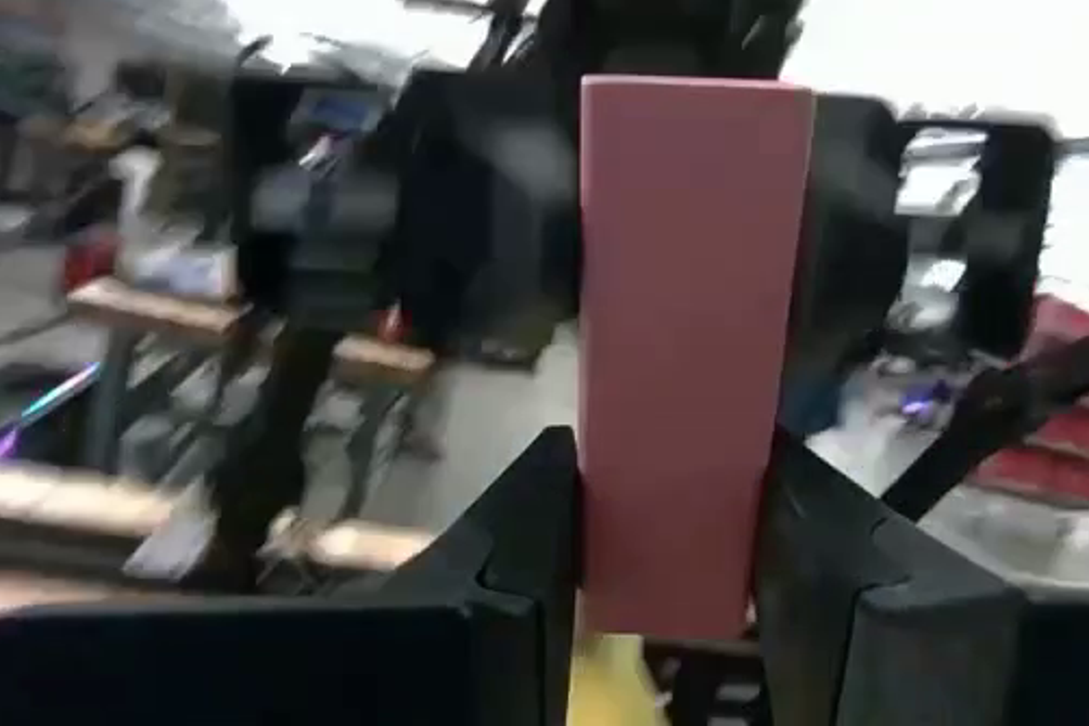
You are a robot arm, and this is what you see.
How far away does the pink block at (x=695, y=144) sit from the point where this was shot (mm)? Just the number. 71
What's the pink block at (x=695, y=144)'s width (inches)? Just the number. 0.9
